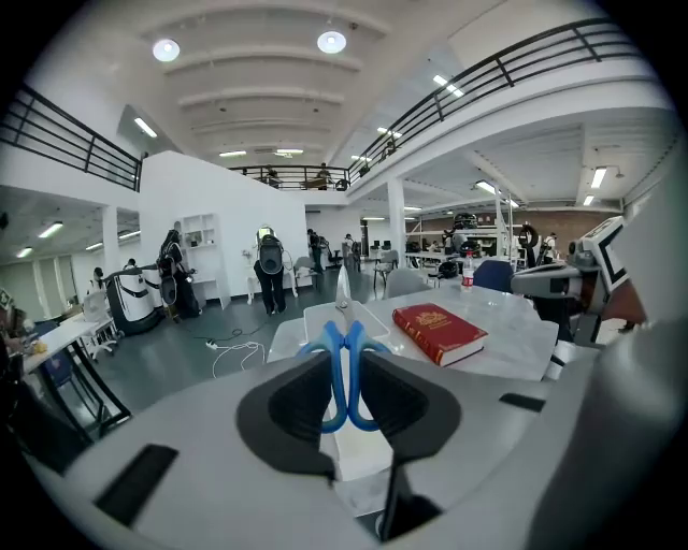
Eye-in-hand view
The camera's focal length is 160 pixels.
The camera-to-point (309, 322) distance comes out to 0.46 meters.
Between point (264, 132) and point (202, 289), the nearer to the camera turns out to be point (202, 289).
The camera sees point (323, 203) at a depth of 4.82 meters.
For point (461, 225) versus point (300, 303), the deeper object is point (300, 303).
